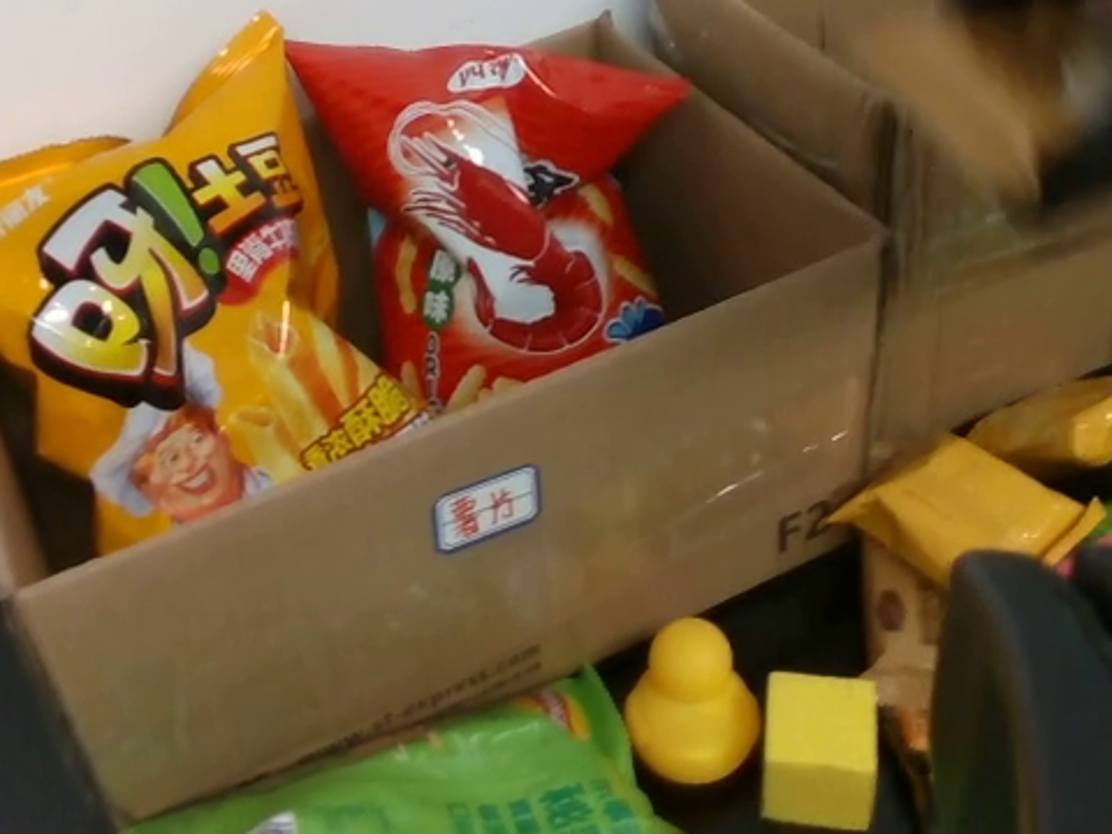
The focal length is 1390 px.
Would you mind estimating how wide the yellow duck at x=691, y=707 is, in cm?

Something like 4.6 cm.

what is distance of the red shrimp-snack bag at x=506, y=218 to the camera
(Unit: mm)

Estimated at 550 mm.

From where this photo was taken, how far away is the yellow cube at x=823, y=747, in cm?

Depth: 47.7 cm.

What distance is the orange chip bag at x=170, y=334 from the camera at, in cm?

50.9 cm.

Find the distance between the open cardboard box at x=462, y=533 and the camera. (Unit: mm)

Roughly 460 mm.

